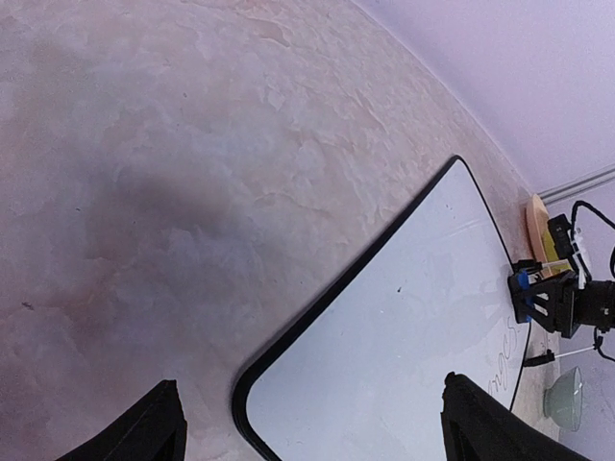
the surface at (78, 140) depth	0.137 metres
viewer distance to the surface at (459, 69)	0.500 metres
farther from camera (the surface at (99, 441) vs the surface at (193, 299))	The surface at (193, 299)
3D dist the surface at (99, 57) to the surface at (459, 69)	0.546 metres
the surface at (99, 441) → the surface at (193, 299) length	0.101 metres
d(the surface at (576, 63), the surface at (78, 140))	0.700 metres
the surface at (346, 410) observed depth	0.192 metres
